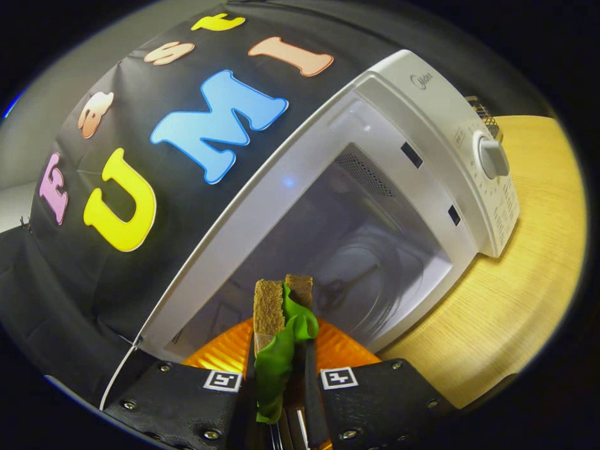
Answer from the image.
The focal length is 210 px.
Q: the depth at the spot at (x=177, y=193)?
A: I'd estimate 51.4 cm.
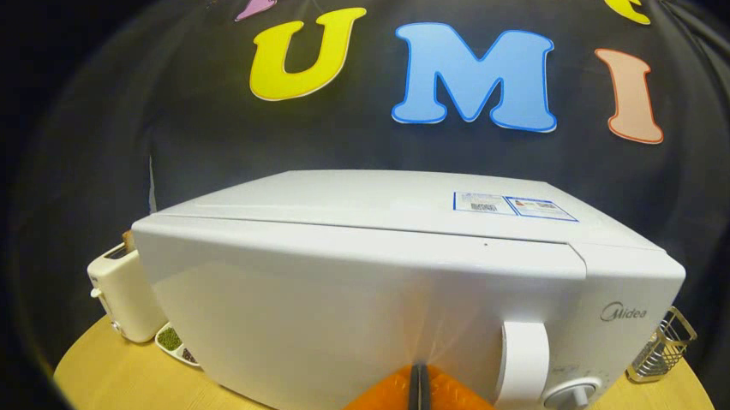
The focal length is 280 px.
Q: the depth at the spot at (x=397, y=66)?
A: I'd estimate 54.1 cm.
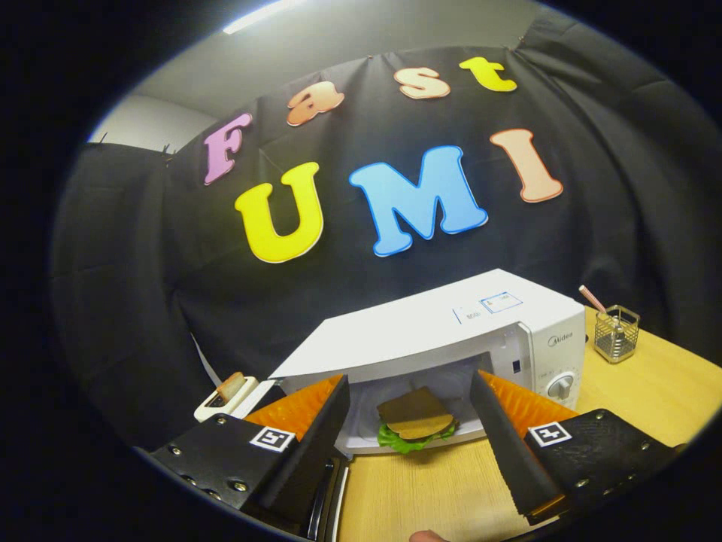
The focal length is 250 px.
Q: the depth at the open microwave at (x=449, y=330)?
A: I'd estimate 24.6 cm.
